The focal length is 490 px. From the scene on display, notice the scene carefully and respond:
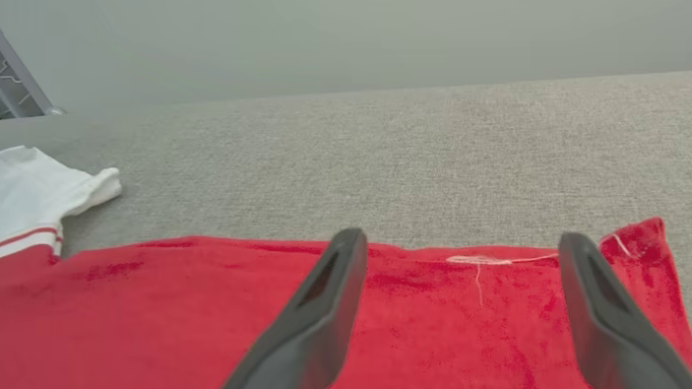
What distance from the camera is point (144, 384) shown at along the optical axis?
18.5 cm

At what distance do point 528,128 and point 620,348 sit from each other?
203mm

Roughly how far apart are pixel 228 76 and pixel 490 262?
44.3 centimetres

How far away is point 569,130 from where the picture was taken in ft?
0.80

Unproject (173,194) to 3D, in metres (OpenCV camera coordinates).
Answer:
(-0.090, 0.000, 0.282)

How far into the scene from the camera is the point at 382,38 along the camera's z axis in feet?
1.57

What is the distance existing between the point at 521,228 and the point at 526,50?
302 mm

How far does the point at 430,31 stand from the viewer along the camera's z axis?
457 mm

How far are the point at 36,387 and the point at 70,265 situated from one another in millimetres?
62

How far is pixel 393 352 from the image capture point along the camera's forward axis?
6.53 inches

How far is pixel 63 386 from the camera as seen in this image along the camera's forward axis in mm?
195

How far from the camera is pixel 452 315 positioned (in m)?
0.17

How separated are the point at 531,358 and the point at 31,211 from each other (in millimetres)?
259

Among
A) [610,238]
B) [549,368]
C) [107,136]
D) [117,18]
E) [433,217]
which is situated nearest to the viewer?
[549,368]

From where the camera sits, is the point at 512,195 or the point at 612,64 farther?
the point at 612,64

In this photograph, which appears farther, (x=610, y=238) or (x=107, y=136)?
(x=107, y=136)

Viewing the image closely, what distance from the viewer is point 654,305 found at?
151mm

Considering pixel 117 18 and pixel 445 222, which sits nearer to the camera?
pixel 445 222

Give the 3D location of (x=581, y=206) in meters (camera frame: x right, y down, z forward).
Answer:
(0.102, 0.005, 0.198)

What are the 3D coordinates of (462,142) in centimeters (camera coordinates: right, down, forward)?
(6.3, -2.8, 25.7)

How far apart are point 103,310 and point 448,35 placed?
1.194 ft

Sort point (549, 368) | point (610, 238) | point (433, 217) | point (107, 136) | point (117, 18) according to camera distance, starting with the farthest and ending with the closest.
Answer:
point (117, 18)
point (107, 136)
point (433, 217)
point (610, 238)
point (549, 368)

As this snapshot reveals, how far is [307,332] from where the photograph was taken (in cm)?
8.2
